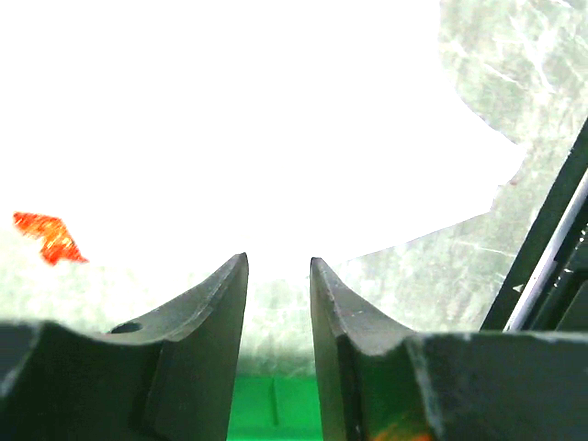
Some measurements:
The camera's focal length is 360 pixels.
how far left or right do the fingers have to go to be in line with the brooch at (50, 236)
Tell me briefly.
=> I'd say 12.3 cm to the left.
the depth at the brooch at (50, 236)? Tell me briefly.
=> The depth is 18.9 cm.
